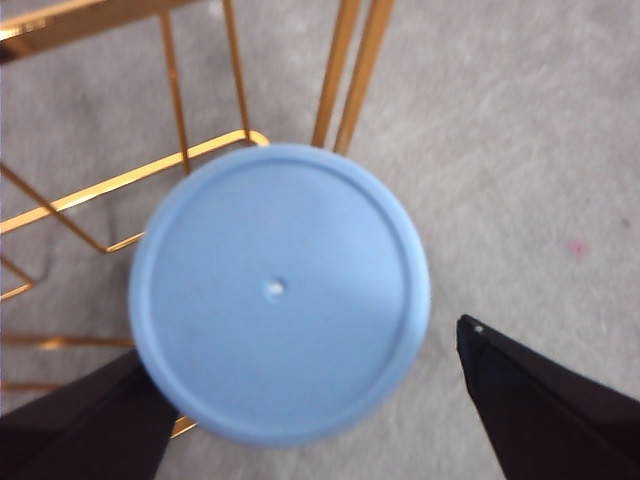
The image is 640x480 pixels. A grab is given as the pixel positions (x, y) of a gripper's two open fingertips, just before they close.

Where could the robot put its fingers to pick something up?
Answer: [[213, 71], [260, 70]]

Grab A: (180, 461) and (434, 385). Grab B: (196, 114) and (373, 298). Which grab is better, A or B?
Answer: A

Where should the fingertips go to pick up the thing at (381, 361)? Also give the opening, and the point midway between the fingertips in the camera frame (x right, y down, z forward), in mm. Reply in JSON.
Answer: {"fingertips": [[112, 309], [440, 312]], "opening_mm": 77, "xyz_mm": [-11, 17, 108]}

